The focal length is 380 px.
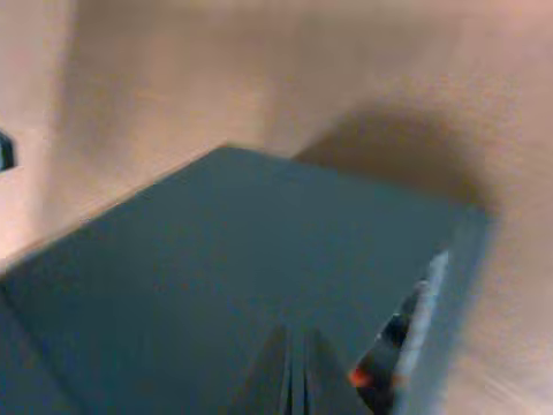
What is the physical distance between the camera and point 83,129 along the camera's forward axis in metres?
0.68

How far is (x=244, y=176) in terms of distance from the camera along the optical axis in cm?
27.3

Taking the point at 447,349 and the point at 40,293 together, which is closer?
the point at 40,293

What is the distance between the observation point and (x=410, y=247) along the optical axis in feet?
0.60

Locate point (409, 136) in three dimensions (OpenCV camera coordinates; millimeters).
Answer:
(109, -58, 299)

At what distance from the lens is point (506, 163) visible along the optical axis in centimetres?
25.2

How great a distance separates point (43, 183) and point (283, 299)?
78.8 cm

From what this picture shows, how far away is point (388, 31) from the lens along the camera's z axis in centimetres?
31.6

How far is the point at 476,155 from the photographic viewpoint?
0.27 metres

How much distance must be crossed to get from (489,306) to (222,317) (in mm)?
197

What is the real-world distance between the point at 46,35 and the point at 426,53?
0.75m

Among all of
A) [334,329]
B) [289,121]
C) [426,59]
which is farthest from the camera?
[289,121]

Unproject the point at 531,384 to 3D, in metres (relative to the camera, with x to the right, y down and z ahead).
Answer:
(0.168, 0.116, 0.235)

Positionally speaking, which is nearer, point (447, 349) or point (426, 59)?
point (447, 349)

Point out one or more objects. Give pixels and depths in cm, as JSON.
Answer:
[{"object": "lid", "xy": [220, 265], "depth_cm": 19.4}]

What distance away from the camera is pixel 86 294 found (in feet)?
0.63

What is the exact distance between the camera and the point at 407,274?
168 mm

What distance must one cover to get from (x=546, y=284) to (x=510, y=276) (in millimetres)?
21
